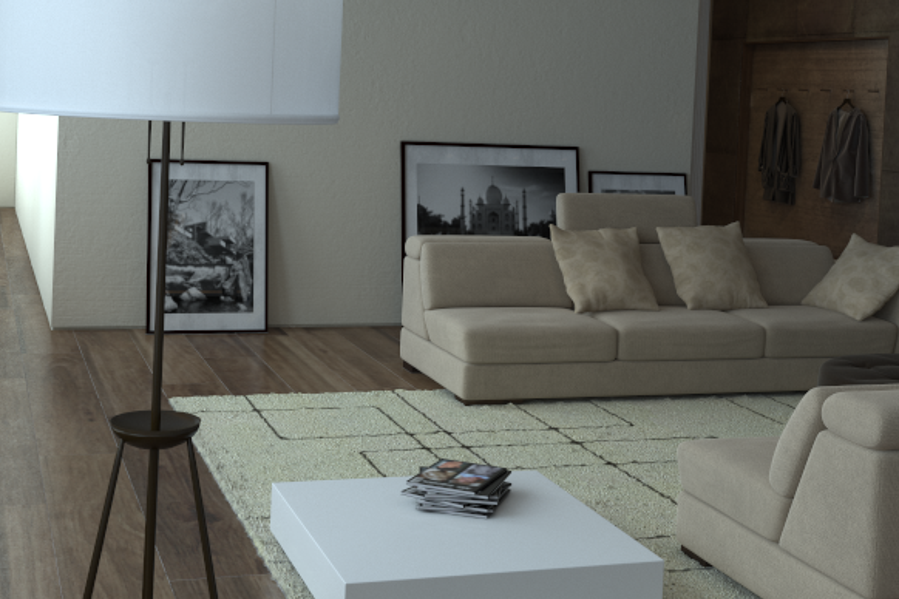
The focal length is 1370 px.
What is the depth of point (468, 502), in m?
4.197
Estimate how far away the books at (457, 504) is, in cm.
420.2
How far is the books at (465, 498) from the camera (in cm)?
420.1
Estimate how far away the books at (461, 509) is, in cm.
420.9
